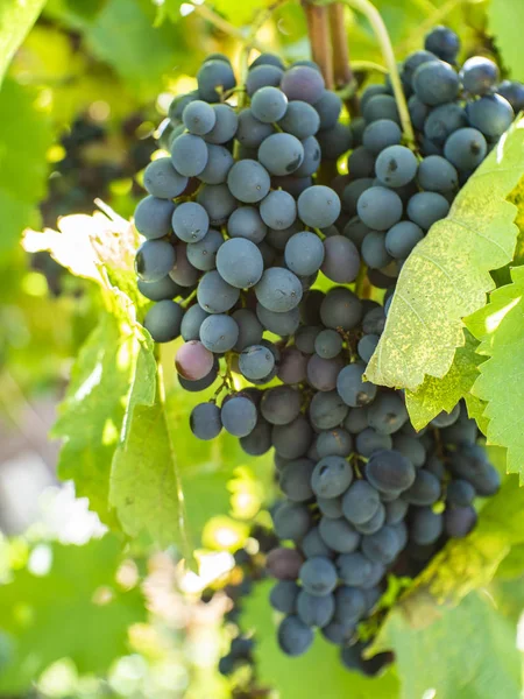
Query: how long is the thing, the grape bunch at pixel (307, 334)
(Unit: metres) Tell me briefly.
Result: 0.201 m or so.
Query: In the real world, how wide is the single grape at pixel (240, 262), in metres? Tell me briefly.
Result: I'd estimate 0.016 m.
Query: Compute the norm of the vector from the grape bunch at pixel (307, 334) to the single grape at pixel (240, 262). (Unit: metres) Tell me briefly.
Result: Looks like 0.041 m.
